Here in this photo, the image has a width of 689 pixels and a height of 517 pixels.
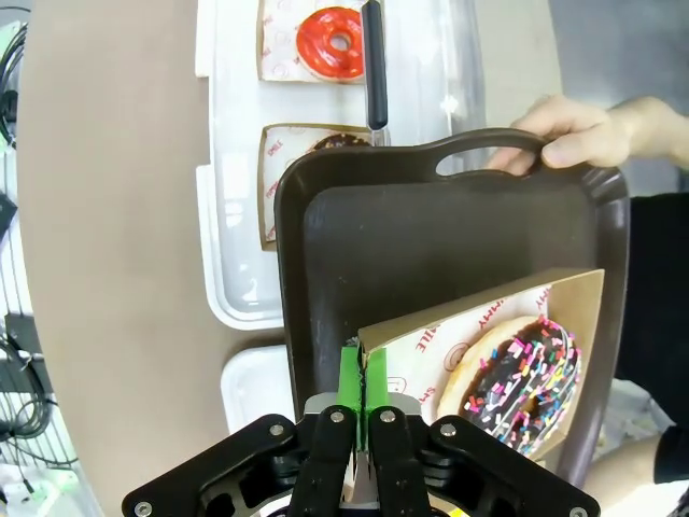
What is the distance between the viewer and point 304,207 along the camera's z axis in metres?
0.214

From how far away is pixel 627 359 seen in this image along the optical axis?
51.2cm

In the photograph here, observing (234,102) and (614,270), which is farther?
(234,102)

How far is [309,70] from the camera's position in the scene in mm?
388

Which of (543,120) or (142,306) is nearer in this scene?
(543,120)

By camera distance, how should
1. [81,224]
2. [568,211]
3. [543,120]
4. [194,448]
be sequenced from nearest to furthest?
[543,120] → [568,211] → [81,224] → [194,448]

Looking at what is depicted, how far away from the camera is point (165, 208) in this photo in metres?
0.400

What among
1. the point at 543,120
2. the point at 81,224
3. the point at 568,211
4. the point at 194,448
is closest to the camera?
the point at 543,120

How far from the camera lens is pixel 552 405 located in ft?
0.606

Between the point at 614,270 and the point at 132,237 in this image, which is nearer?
the point at 614,270

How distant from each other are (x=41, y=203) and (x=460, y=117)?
51.3cm

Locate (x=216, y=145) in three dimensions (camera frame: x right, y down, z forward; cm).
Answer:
(-13.7, -13.0, 38.9)

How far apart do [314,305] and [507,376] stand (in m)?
0.113

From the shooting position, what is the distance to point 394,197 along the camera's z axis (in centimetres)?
23.1

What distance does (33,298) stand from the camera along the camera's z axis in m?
0.373

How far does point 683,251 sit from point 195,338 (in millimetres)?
656

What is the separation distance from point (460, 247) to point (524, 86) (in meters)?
0.410

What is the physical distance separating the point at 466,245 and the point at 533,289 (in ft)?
0.230

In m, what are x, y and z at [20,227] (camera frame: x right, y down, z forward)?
(-0.395, -0.049, 0.356)

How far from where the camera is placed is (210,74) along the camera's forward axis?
1.191 ft

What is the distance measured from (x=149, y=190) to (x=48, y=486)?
0.638 m

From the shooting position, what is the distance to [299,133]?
0.404 metres

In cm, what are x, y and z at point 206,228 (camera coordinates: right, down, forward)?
(-14.5, -4.0, 38.7)
